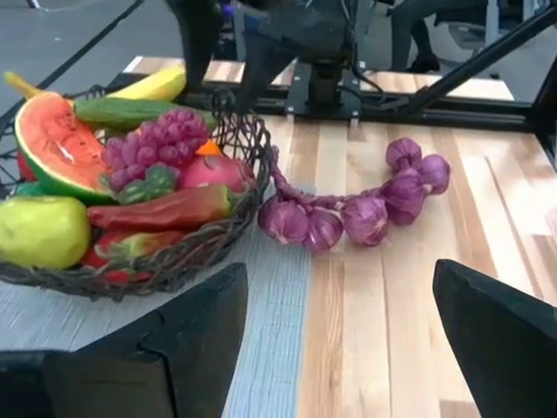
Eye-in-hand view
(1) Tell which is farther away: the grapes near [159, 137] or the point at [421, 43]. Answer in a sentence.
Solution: The point at [421, 43] is farther.
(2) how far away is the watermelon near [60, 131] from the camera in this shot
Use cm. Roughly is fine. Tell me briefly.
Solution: Depth: 39cm.
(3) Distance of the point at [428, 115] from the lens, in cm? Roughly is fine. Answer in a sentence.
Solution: The point at [428, 115] sits about 64cm away.
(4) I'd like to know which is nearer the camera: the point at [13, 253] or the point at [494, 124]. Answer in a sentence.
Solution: The point at [13, 253] is nearer.
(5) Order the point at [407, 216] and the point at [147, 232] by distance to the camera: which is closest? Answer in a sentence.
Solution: The point at [147, 232] is closer.
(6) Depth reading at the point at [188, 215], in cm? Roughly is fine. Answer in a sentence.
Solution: Its depth is about 34cm.
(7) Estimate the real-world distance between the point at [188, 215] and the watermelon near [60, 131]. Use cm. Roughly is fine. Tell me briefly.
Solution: Roughly 17cm in a straight line.
